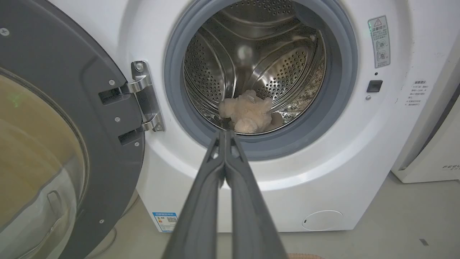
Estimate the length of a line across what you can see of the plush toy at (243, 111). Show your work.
Actual size ≈ 16.4 cm
Edges: (219, 111), (269, 111)
Size in pixels = 269 - 219 = 50 px
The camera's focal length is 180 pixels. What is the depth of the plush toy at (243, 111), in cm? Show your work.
Distance from the camera = focal length * actual size / size in pixels = 180 * 16.4 / 50 = 59.0 cm
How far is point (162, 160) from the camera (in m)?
0.40
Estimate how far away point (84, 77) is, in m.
0.23
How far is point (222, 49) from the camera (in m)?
0.65
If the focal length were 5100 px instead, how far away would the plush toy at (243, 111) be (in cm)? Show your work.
Distance from the camera = focal length * actual size / size in pixels = 5100 * 16.4 / 50 = 1672.8 cm
